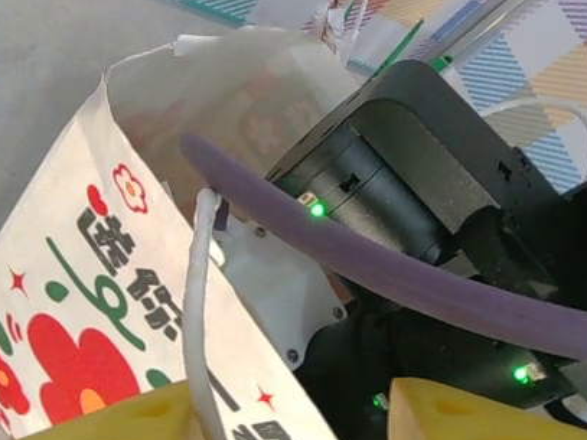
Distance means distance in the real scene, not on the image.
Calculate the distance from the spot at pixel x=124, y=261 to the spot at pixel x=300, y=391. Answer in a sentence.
It's about 0.071 meters.
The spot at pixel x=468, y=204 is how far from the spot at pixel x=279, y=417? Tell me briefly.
~0.084 meters
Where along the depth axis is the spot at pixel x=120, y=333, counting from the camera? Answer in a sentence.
The spot at pixel x=120, y=333 sits about 0.204 meters away.
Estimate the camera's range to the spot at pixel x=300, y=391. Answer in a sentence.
It's 0.158 meters away.
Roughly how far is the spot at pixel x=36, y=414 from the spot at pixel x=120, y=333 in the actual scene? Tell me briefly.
Estimated: 0.127 meters.
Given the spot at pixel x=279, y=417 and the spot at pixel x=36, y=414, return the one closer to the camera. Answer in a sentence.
It's the spot at pixel x=279, y=417.
